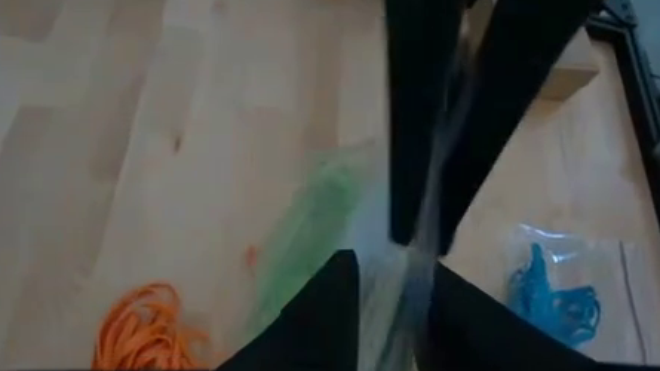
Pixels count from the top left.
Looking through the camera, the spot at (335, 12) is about 502 mm away.
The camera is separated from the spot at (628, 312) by 435 mm.
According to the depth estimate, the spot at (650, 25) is 1953 mm from the camera.
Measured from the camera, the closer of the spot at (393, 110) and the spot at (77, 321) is the spot at (393, 110).
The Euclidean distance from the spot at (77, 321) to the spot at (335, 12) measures 371 mm.
